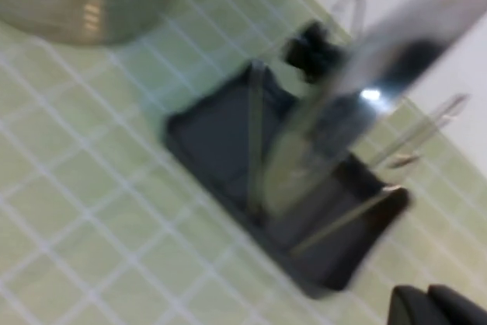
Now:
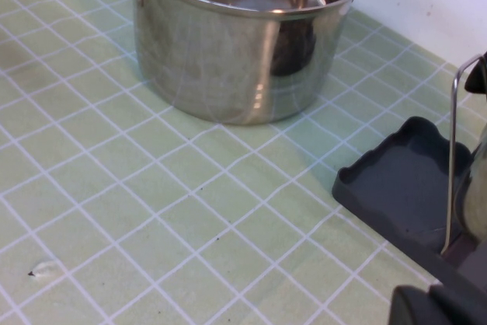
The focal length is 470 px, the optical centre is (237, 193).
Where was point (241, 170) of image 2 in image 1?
[62, 102]
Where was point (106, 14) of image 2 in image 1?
out of view
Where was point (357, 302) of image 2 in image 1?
[167, 253]
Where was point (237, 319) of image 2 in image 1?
[39, 272]
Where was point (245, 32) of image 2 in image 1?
out of view
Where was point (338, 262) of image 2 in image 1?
[155, 212]
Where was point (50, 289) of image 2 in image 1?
out of view
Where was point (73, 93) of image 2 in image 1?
out of view
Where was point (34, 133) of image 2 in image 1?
out of view
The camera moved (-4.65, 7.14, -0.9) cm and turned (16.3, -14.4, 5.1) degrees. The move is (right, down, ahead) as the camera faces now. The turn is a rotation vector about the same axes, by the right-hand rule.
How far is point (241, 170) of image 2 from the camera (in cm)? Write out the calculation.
Same point in image 1: (62, 102)
Lens distortion: small
Without the rotation = (62, 102) rotated by (-16.3, 14.4, -5.1) degrees = (188, 249)
Disparity in y = 249 - 170 = 79 px
Pixels from centre = 249 - 193 = 56 px
Depth = (focal length · move down - pixels from centre · move ahead) / disparity = (470 · 7.14 - 56 · (-0.9)) / 79 = (3355.8 - (-50.4)) / 79 = 3406.2 / 79 = 43.1 cm
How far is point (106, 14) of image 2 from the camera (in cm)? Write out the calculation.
Same point in image 1: out of view, so can't triangulate
Depth by eye ≈ 53.5 cm
